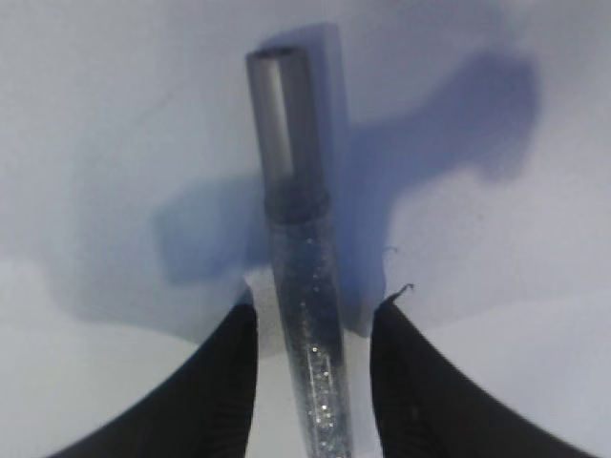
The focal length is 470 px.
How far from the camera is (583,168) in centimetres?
11.4

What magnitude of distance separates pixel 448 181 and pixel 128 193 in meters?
0.070

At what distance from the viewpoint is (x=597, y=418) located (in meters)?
0.164

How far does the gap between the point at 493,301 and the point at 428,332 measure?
0.064 feet

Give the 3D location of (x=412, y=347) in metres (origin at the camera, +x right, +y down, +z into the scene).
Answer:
(0.021, 0.027, 0.095)

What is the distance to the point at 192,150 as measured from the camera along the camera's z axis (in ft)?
0.312

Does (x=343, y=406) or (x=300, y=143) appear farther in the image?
(x=343, y=406)

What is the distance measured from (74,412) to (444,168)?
111 millimetres

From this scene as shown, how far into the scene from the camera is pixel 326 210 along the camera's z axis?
10.0cm

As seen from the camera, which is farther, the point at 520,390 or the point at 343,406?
the point at 520,390

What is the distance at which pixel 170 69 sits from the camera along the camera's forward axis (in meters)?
0.087

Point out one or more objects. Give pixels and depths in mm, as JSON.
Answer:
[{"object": "colored glue", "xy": [304, 316], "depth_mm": 109}]

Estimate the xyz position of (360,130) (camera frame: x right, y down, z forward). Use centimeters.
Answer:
(1.1, -1.8, 9.9)

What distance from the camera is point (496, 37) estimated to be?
0.312ft

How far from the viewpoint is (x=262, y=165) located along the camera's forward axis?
0.315ft

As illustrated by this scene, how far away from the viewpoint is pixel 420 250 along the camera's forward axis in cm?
11.7

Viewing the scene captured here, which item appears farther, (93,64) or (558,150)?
(558,150)

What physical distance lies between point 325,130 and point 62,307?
7.1cm
